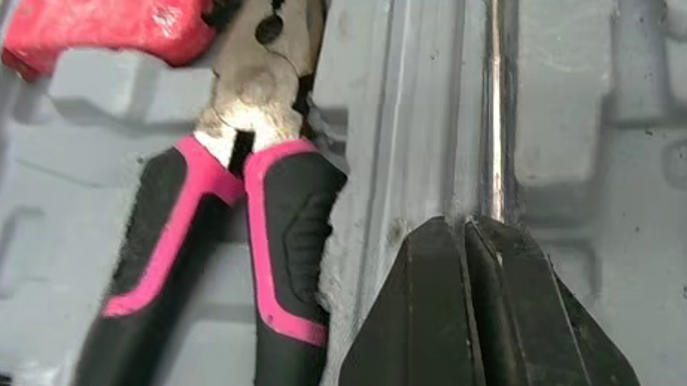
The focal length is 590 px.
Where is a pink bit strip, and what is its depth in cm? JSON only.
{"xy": [206, 176], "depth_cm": 12.8}
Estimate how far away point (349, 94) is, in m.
0.131
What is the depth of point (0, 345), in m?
0.135
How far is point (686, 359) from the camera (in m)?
0.101
